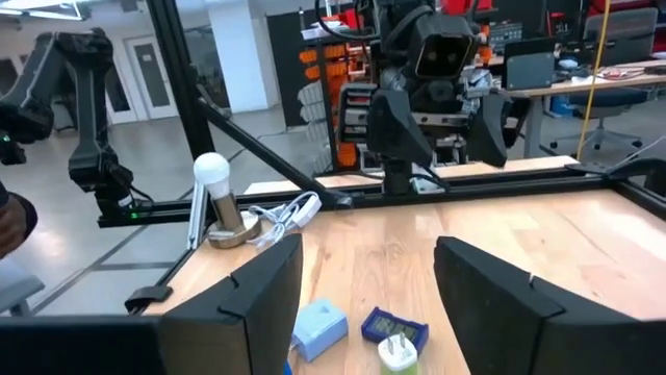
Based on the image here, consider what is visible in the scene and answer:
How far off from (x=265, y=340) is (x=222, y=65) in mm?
5735

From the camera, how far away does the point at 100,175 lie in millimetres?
652

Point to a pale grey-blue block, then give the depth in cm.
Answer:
[321,328], 34.1 cm

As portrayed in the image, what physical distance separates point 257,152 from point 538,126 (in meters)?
2.462

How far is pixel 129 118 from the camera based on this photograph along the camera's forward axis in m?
5.413

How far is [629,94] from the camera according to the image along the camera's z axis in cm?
254.7

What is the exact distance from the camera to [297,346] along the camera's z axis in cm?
34.3

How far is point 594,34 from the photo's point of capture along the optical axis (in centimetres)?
241.5

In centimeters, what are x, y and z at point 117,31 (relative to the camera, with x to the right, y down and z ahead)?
(-325.7, -235.7, 497.4)

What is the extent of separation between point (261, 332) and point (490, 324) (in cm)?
4.9

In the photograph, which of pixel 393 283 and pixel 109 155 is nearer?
pixel 393 283

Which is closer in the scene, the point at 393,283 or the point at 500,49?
the point at 393,283

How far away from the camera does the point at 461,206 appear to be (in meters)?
0.596

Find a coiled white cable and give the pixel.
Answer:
[282,220]

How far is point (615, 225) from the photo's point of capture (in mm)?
478

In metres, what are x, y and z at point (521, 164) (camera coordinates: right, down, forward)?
(0.403, -0.054, 0.719)

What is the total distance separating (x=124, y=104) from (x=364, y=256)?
606.7 centimetres

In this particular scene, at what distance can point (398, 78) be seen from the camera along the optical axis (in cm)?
34.0
